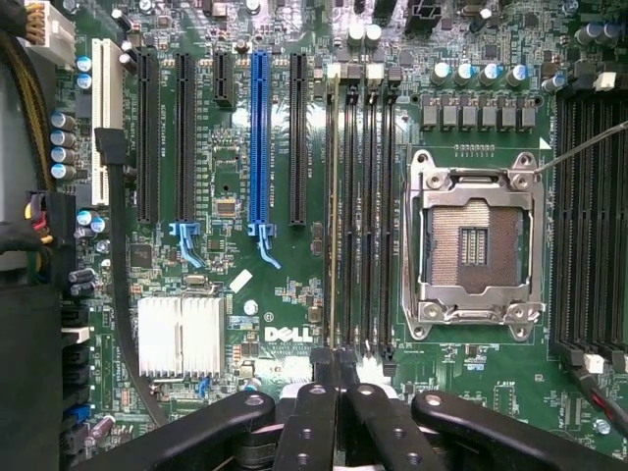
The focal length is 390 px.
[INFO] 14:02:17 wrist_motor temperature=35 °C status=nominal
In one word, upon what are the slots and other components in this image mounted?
Motherboard

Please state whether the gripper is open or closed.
The gripper appears to be closed, with its fingertips nearly together.

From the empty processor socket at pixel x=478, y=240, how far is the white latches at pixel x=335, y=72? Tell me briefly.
4.5 in or so.

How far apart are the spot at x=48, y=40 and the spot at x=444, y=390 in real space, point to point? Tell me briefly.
Around 10.8 in, point to point.

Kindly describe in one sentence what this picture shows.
The picture shows a green Dell computer motherboard viewed from above, with expansion slots, memory slots and an empty processor socket, while black gripper fingers extend from the bottom edge.

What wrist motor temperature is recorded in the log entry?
The recorded wrist motor temperature is 35 °C.

